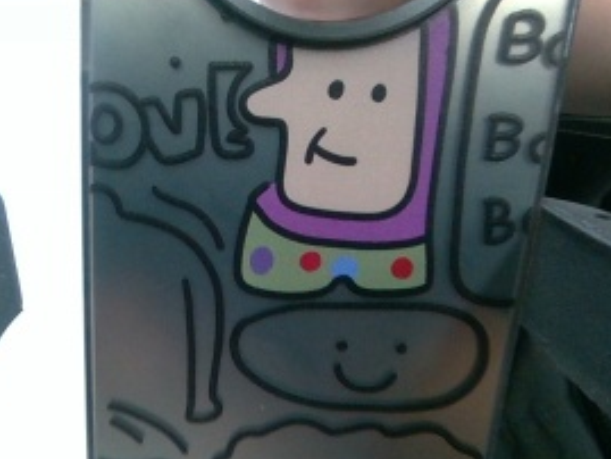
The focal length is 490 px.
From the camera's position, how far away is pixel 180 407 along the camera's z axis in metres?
0.092

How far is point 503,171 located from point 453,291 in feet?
0.075

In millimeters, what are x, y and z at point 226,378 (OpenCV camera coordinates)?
(-15, 28, 92)

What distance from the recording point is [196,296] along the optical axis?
0.088 m

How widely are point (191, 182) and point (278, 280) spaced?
0.023m

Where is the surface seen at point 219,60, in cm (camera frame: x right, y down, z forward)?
(-1.4, -2.8, 8.1)

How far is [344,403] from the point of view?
96mm

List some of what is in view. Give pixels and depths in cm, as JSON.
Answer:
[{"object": "case", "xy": [325, 312], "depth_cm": 9.2}]

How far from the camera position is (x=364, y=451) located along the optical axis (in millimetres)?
99

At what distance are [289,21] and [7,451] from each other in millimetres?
142

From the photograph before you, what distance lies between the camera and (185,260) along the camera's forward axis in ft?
0.284

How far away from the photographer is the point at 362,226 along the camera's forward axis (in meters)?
0.091

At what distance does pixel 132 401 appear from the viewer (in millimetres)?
90

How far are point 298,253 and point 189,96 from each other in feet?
0.109

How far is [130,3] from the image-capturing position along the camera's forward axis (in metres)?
0.078
